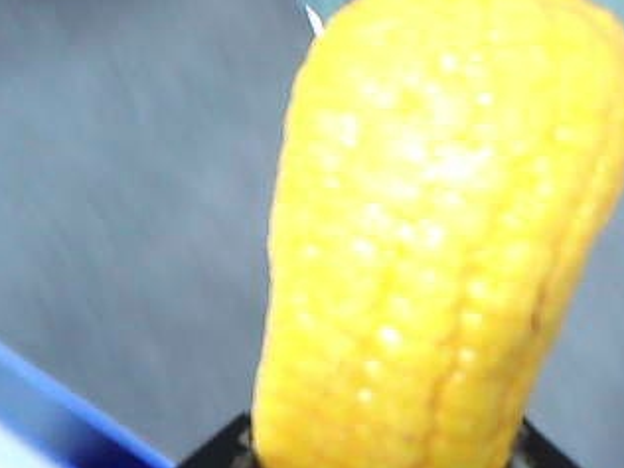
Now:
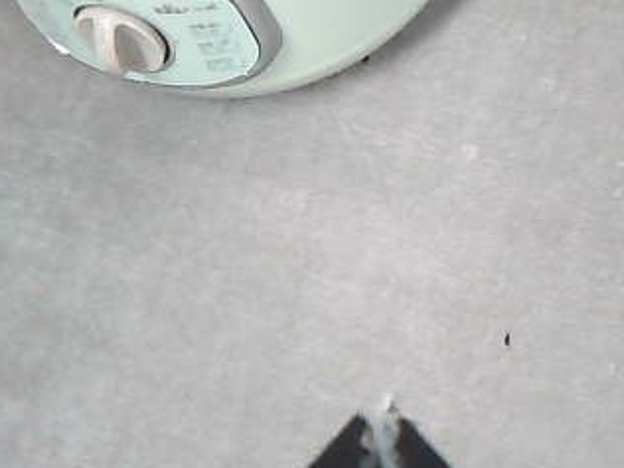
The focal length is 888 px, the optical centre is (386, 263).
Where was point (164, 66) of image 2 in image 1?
hidden
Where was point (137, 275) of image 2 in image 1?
hidden
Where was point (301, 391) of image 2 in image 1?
hidden
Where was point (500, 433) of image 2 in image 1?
out of view
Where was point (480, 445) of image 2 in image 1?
out of view
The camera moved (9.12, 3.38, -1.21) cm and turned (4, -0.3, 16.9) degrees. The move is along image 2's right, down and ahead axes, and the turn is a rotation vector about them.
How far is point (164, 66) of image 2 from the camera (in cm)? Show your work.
Same point in image 1: hidden, so can't triangulate
Depth ≈ 39.6 cm
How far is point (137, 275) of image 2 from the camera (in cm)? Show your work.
Same point in image 1: hidden, so can't triangulate
Depth ≈ 43.8 cm
